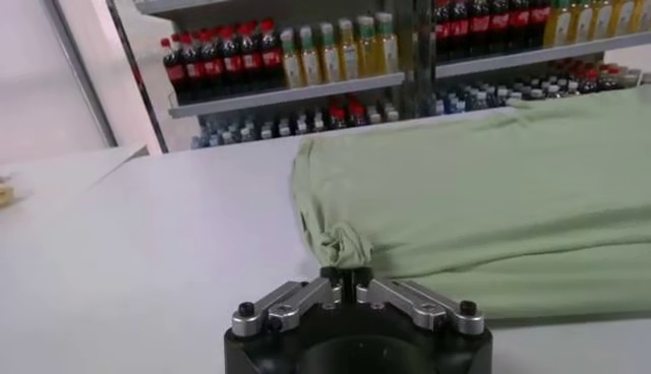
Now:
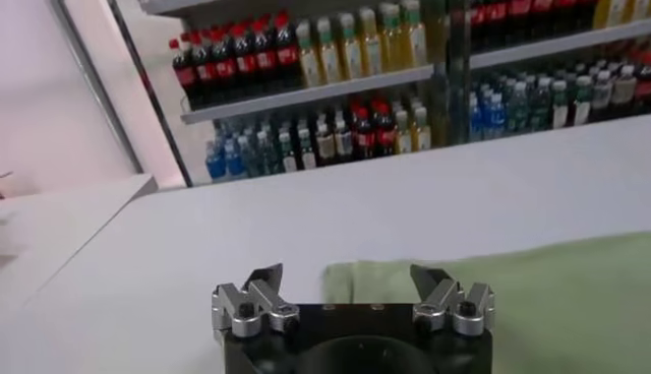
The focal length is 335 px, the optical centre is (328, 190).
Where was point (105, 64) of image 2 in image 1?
[94, 61]
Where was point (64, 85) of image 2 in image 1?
[52, 79]
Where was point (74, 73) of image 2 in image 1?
[63, 68]
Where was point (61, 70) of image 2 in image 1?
[50, 64]
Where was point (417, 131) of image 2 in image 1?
hidden
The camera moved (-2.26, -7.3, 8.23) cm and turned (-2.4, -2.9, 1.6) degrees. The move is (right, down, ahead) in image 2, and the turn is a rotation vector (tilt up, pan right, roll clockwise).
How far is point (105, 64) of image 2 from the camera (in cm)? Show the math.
In image 1: (94, 61)
Lens distortion: small
Without the rotation = (94, 61) rotated by (2.4, 2.9, -1.6) degrees = (111, 56)
Parallax in y = 56 - 64 = -8 px, too small to triangulate
Depth by eye: about 164.4 cm
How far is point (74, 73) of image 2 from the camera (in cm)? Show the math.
In image 1: (63, 68)
Lens distortion: small
Without the rotation = (63, 68) rotated by (2.4, 2.9, -1.6) degrees = (82, 64)
Parallax in y = 64 - 73 = -9 px, too small to triangulate
Depth by eye: about 153.9 cm
